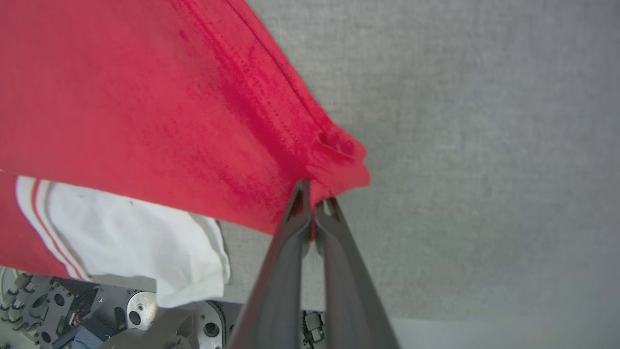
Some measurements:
the spot at pixel (392, 141) depth from viewpoint = 116 mm
the spot at pixel (434, 30) depth from viewpoint = 105 mm
the spot at pixel (334, 60) depth from viewpoint = 113 mm
the spot at pixel (82, 191) depth from viewpoint = 144 mm
the spot at pixel (191, 212) depth from viewpoint = 141 mm
the spot at pixel (518, 24) depth from viewpoint = 100 mm
the spot at pixel (130, 220) camera depth = 144 mm
